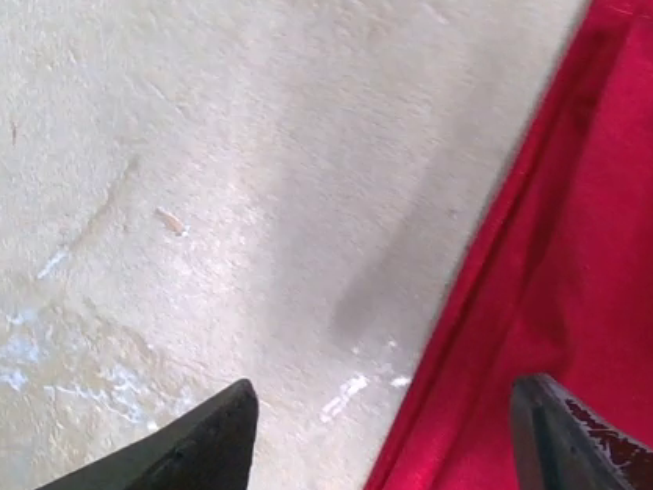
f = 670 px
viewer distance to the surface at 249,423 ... 143 mm
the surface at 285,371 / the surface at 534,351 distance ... 66 mm
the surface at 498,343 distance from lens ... 167 mm
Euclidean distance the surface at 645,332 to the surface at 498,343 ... 37 mm
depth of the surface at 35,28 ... 175 mm
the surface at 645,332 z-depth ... 156 mm
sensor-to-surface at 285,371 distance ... 183 mm
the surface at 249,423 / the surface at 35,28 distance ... 108 mm
